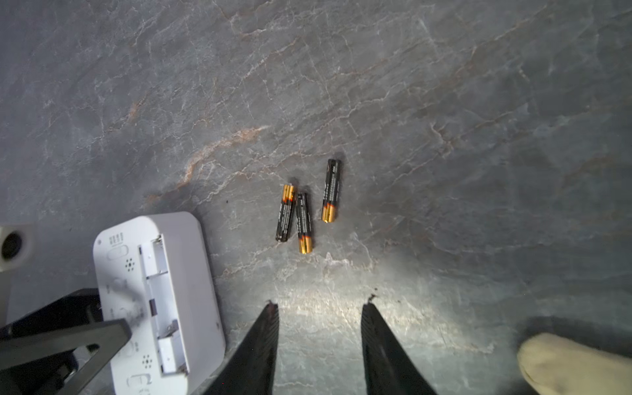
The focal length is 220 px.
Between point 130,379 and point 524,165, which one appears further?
point 130,379

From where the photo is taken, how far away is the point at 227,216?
0.20 meters

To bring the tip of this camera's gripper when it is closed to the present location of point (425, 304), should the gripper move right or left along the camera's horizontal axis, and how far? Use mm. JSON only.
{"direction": "right", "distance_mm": 71}

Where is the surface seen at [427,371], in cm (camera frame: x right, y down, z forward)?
(7.2, 11.0, 14.6)

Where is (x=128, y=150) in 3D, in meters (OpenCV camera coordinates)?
(-0.221, -0.045, 0.258)

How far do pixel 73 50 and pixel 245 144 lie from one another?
319 mm

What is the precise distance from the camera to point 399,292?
15.2 cm

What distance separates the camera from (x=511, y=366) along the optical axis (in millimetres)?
130

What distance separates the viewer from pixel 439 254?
14.4 centimetres

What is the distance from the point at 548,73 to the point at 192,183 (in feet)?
0.91

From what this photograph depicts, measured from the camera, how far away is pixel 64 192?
0.31m

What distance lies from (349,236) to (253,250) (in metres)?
0.09

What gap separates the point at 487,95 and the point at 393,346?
0.14m

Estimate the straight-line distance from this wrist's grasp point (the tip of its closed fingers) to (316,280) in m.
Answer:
0.08

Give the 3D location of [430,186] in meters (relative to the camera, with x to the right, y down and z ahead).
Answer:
(0.074, -0.003, 0.146)

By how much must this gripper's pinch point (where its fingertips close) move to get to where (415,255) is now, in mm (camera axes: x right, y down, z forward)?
(65, -11, 53)

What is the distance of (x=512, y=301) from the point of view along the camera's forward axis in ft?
0.43

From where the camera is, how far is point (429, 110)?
0.479 feet

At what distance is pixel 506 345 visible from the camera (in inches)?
5.16

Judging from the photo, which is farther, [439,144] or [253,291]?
[253,291]

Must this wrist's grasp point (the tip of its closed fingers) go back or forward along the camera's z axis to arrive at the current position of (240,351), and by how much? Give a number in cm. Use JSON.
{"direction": "back", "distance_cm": 2.4}

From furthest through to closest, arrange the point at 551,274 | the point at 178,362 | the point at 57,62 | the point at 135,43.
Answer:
the point at 57,62 > the point at 135,43 > the point at 178,362 > the point at 551,274

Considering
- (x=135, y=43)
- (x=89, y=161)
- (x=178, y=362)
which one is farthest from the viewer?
(x=89, y=161)

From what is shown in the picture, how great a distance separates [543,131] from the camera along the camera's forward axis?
0.12 metres

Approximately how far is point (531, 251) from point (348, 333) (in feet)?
0.41

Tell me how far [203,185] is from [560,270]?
0.27m

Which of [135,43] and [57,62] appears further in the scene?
[57,62]
